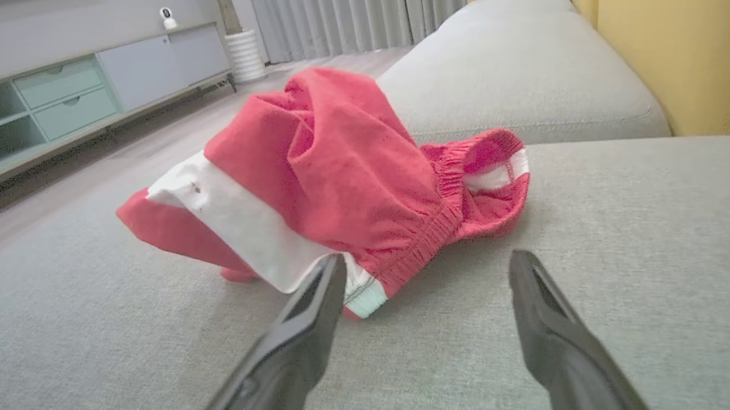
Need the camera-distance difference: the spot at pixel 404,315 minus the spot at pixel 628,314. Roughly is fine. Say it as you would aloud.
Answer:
Four centimetres
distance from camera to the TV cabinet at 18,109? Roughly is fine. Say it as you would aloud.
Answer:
Two hundred centimetres
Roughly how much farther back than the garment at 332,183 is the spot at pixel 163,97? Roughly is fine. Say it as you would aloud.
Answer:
Two hundred forty-seven centimetres
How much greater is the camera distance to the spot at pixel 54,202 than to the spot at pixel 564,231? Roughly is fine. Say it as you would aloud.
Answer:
One hundred sixty-one centimetres
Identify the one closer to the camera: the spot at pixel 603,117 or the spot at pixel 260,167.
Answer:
The spot at pixel 260,167
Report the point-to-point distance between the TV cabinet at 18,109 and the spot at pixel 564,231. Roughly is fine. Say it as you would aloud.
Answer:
Two hundred forty-six centimetres
